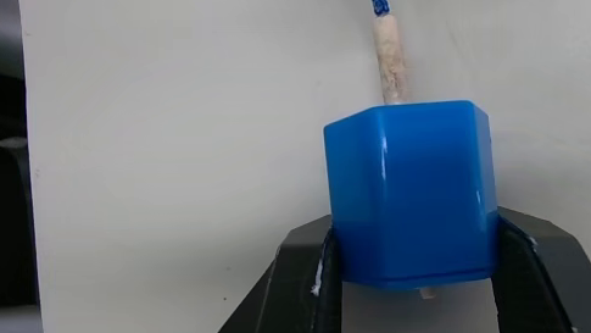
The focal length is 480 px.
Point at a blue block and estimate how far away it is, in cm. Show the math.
Position in the image: (410, 165)
Opposite edges: (404, 105), (422, 286)
Apparent size = √((422 - 404)² + (286 - 105)²) = 182 px
Actual size ≈ 3.1 cm
Depth = focal length × actual size / apparent size = 480 × 3.1 / 182 = 8.2 cm
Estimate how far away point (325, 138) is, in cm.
9.3
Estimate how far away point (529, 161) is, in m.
0.10
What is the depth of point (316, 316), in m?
0.07
